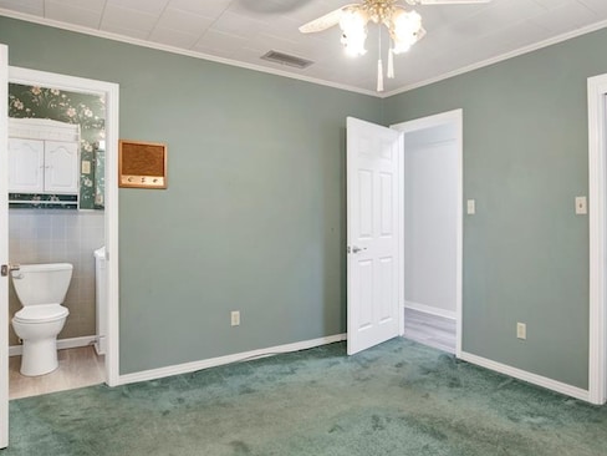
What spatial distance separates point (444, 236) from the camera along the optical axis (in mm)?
5247

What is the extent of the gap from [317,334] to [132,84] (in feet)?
8.28

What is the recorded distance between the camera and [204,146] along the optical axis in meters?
3.43

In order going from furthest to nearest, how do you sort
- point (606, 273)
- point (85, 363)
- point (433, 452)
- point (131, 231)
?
point (85, 363), point (131, 231), point (606, 273), point (433, 452)

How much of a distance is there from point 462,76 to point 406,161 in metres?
2.23

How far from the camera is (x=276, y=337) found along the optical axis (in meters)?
3.77

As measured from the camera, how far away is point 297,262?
3.87 metres

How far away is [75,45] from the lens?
9.80 feet

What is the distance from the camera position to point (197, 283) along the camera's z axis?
3419mm

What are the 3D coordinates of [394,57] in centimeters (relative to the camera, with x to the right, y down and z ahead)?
(71, -132, 332)

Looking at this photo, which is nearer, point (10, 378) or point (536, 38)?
point (536, 38)

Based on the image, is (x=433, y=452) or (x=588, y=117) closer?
(x=433, y=452)

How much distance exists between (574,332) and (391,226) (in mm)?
1782

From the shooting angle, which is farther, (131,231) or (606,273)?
(131,231)

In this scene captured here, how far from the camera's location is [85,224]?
4.28 meters

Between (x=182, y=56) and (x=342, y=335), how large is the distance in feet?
9.03

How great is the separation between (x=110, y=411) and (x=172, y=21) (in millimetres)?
2439

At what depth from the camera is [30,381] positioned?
11.0 ft

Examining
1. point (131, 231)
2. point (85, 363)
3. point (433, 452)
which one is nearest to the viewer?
point (433, 452)

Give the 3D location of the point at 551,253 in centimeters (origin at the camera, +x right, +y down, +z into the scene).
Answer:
(173, 18, 291)

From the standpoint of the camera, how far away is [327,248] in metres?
4.04

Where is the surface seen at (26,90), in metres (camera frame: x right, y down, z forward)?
(-2.42, -1.21, 4.03)

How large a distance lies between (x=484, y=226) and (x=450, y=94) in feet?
3.85
